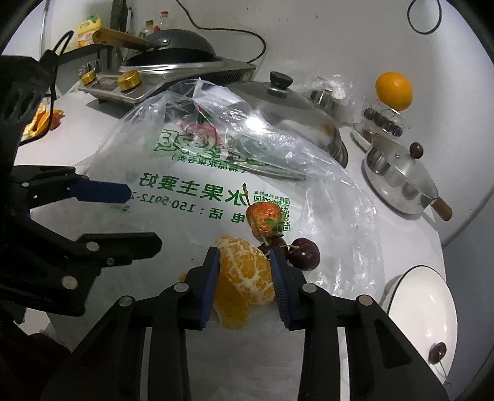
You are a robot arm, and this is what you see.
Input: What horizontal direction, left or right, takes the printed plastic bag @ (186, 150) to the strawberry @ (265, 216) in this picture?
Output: Right.
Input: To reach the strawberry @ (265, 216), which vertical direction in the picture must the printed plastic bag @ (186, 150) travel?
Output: Down.
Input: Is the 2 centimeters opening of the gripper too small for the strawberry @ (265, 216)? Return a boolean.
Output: True
